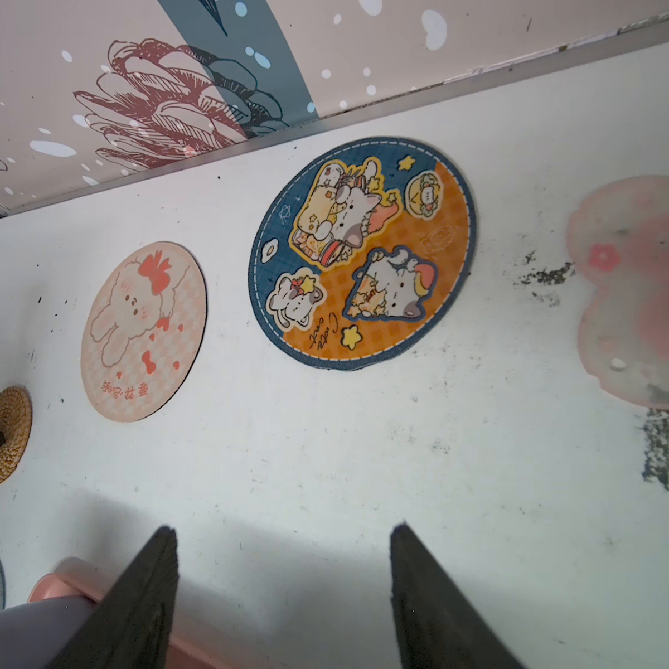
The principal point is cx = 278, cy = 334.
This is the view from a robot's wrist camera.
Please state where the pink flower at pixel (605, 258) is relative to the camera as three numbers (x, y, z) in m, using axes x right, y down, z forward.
(0.184, -0.038, 0.212)
